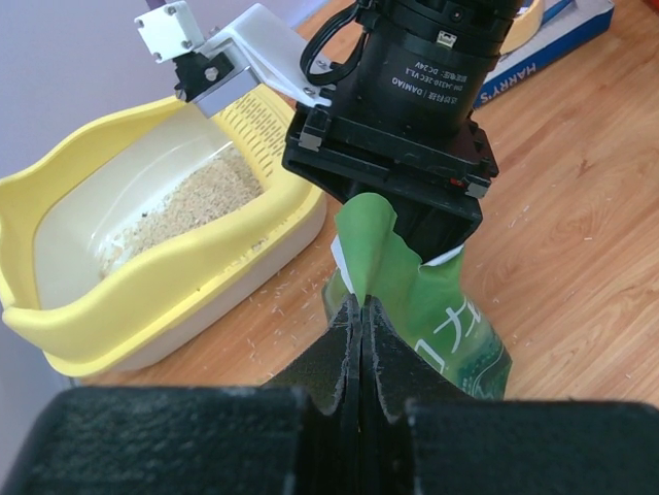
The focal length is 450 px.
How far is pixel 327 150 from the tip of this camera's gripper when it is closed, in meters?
0.081

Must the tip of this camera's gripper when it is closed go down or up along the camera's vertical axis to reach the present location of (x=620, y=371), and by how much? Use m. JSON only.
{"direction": "down", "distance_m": 0.086}

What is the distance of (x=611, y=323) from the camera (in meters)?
0.373

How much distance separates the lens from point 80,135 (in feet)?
1.765

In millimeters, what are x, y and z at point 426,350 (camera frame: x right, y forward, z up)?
(47, 209, -49)

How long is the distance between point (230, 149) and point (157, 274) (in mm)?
277

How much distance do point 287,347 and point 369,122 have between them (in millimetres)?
336

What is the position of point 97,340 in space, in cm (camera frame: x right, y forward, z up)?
(-21.9, 43.7, -8.8)

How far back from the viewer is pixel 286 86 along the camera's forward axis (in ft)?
0.658

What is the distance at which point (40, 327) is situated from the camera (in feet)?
1.344

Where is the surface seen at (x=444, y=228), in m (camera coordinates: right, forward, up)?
(0.061, 0.230, 0.010)

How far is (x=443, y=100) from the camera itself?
18.8cm

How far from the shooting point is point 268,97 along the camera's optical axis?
0.534 metres

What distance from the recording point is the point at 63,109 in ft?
2.173

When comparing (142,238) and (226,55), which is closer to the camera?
(226,55)

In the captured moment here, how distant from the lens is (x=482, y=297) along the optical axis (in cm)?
42.7

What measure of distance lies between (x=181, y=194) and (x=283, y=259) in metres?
0.223

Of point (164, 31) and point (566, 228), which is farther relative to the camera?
point (566, 228)

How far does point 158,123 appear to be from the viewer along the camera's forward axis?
584 mm

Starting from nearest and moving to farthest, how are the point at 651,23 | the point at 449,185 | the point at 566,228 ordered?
1. the point at 449,185
2. the point at 566,228
3. the point at 651,23

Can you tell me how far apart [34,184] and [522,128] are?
573mm

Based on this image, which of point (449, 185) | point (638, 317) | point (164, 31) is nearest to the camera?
point (164, 31)

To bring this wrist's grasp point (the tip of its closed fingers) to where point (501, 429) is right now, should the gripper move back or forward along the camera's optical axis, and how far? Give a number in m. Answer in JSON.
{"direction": "back", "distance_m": 0.118}

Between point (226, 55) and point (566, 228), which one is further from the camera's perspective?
point (566, 228)

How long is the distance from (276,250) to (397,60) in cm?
31.0

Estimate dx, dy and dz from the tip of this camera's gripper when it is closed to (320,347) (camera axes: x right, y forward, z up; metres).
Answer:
(-0.013, -0.051, -0.003)

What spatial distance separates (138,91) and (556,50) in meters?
0.591
